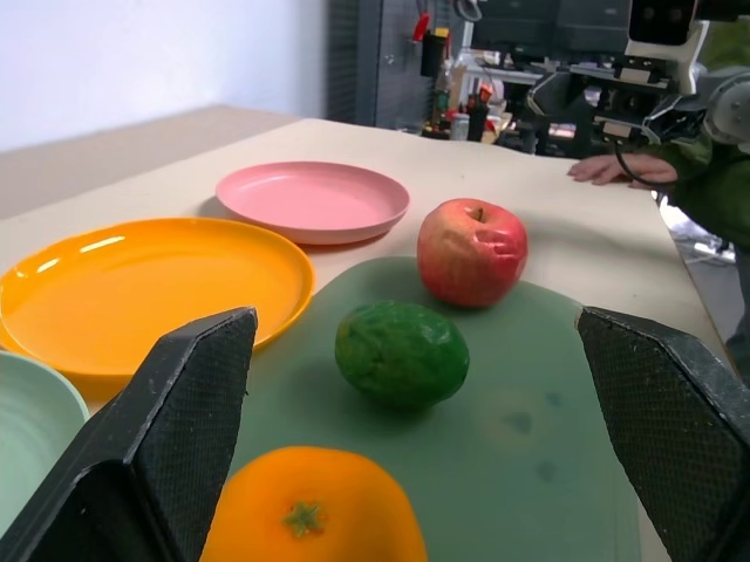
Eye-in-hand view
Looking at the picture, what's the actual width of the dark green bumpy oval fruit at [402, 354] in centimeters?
About 6.4 cm
